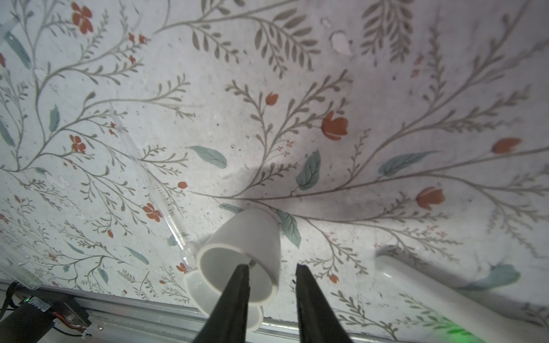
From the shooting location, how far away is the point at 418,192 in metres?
0.093

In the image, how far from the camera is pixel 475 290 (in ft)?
0.353

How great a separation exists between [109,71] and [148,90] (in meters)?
0.026

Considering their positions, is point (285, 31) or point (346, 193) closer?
point (285, 31)

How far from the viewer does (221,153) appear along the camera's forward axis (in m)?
0.115

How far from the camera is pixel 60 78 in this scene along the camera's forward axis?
0.125m

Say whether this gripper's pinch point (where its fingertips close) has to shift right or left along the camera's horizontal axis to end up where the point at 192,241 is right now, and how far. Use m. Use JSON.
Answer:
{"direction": "left", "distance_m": 0.066}

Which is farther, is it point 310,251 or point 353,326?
point 353,326

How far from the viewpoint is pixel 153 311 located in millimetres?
245

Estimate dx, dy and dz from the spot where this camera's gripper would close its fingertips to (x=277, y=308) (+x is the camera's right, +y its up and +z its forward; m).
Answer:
(0.005, -0.066, 0.073)

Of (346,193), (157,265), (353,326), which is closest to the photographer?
(346,193)

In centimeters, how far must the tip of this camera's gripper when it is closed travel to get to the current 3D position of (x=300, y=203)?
4.0

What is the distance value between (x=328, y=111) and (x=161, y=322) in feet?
1.056

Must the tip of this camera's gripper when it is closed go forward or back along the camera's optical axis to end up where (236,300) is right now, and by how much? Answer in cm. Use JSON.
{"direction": "back", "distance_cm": 2.5}

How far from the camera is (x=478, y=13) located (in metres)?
0.064

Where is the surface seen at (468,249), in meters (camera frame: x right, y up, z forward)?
(0.101, -0.040, 0.099)

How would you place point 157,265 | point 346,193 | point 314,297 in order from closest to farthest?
point 314,297, point 346,193, point 157,265

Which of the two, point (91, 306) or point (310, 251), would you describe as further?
point (91, 306)

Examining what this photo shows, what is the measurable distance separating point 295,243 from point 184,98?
0.356ft

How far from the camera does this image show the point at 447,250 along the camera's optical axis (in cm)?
10.2

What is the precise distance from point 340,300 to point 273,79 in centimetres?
14.9

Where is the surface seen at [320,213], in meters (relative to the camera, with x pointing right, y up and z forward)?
(0.029, -0.026, 0.114)

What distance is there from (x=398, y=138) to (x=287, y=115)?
0.051 meters

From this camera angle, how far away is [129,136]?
0.130m

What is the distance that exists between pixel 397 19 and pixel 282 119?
0.056 m

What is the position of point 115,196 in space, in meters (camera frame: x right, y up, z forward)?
(-0.134, -0.024, 0.164)

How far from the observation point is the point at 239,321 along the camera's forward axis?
0.073 meters
